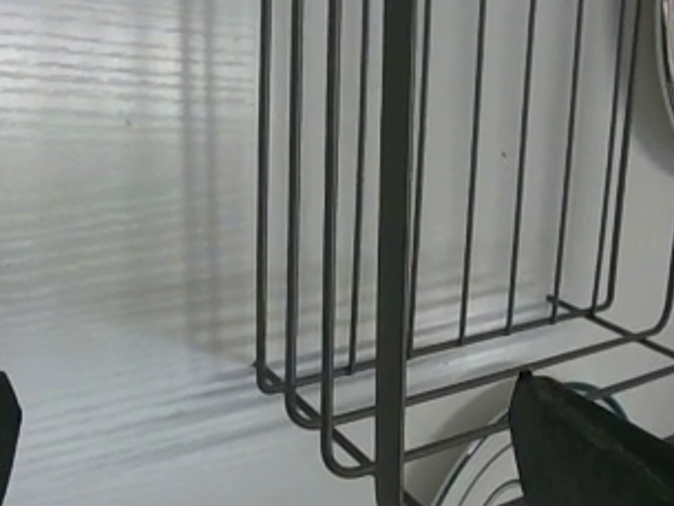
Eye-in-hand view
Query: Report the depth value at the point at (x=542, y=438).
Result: 13.1 cm
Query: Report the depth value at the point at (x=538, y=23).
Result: 39.2 cm
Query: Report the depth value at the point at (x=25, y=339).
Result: 27.1 cm
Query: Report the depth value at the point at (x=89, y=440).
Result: 29.1 cm
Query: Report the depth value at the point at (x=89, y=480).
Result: 29.4 cm
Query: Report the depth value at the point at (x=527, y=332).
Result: 42.6 cm
